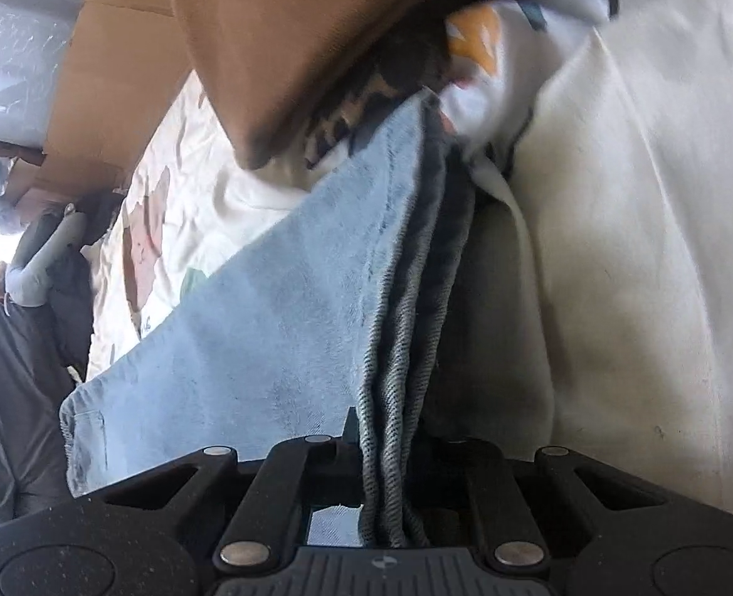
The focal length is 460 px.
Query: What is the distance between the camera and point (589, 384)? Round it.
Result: 5 in
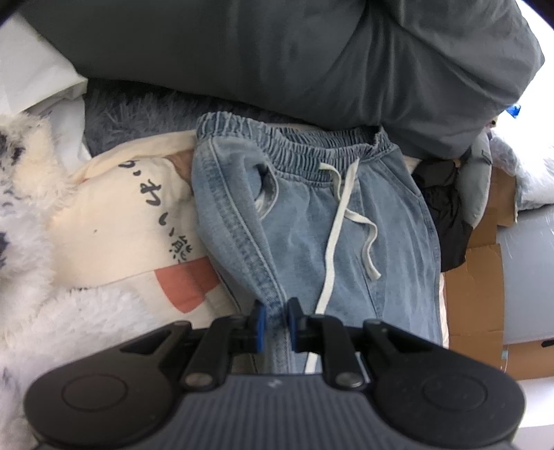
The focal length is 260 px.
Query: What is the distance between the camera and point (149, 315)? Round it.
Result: 6 in
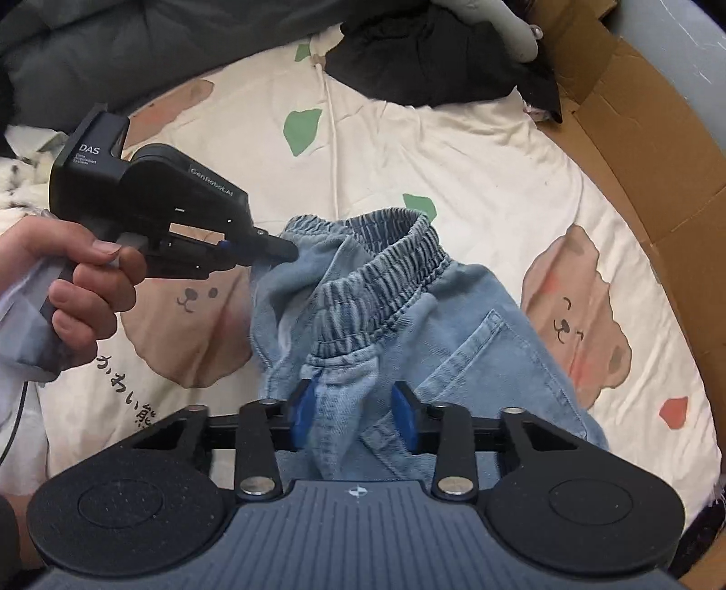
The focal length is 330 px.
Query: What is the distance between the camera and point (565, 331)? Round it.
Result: 13 in
